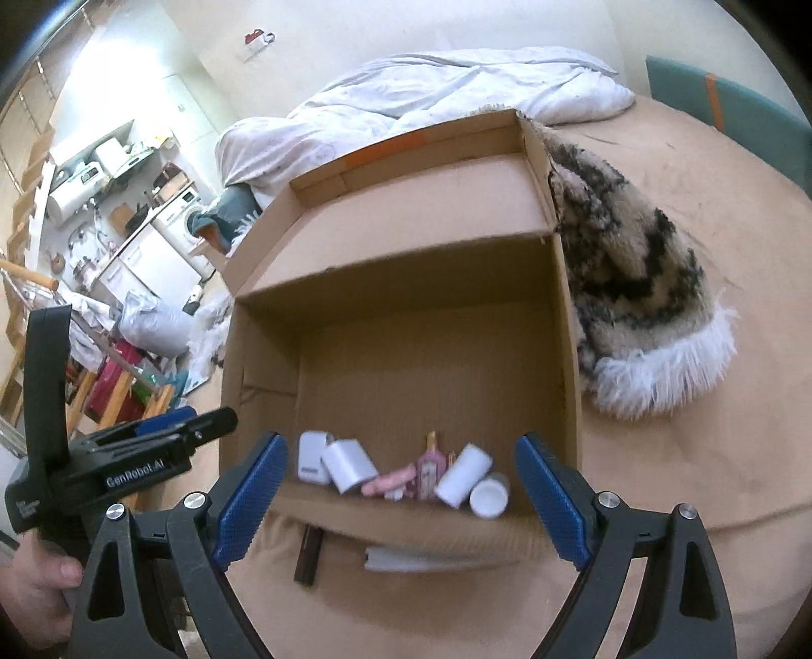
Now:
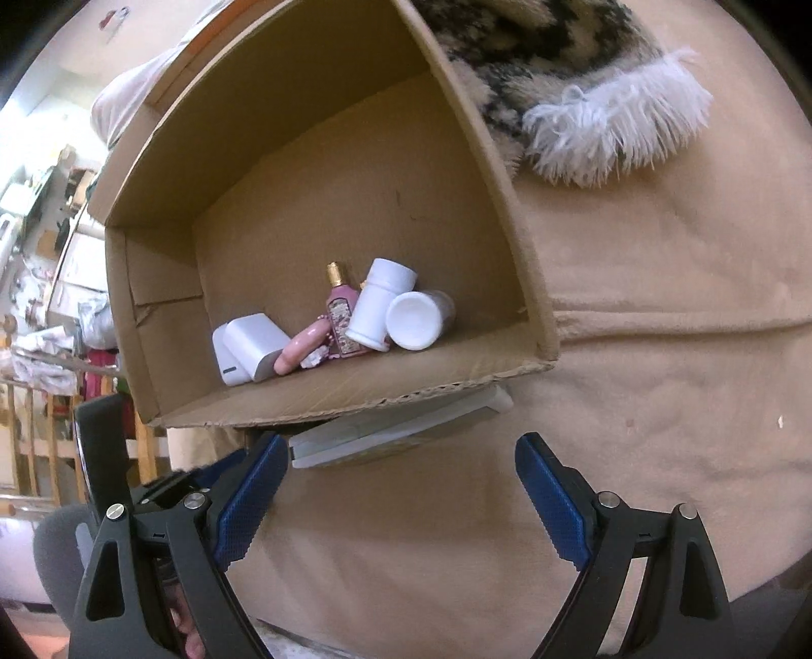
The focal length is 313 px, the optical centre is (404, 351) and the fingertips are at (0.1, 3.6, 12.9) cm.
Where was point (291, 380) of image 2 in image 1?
[373, 504]
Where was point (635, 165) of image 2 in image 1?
[658, 413]
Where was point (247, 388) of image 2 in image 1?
[330, 496]
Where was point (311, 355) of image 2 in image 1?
[395, 491]
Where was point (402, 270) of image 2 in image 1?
[486, 459]
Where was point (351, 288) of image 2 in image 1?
[441, 454]
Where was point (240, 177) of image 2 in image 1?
[365, 318]
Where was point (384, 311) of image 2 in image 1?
[470, 487]
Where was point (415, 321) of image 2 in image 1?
[490, 501]
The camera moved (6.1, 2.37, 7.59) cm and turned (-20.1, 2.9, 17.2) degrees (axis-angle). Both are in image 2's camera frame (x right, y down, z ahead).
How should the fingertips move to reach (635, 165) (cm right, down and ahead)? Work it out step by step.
Same point in image 1: (658, 413)
Lens distortion: too large to triangulate
Depth ~ 11.3 cm
Right of the camera ~ 12.8 cm
Down from the camera ~ -10.3 cm
Offset = (right, down, depth) - fingertips = (12.8, -10.3, 11.3) - (0.1, 3.6, 12.9) = (12.7, -13.9, -1.6) cm
Would closing now pinch that exact spot? no
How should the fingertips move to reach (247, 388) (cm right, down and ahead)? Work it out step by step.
Same point in image 1: (330, 496)
Lens distortion: too large to triangulate
Depth ~ 20.5 cm
Right of the camera ~ -11.3 cm
Down from the camera ~ 2.6 cm
Offset = (right, down, depth) - fingertips = (-11.3, 2.6, 20.5) - (0.1, 3.6, 12.9) = (-11.4, -1.0, 7.6) cm
Would closing now pinch that exact spot? no
